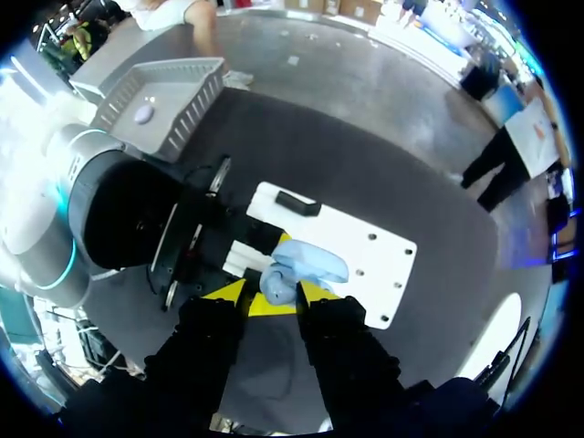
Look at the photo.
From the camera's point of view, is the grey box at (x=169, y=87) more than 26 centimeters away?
yes
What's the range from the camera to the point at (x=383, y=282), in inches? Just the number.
10.5
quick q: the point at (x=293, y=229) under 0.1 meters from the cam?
no
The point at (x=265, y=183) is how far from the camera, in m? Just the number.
0.301
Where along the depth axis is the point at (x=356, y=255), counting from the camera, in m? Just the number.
0.277
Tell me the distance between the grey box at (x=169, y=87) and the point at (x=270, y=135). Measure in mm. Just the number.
335
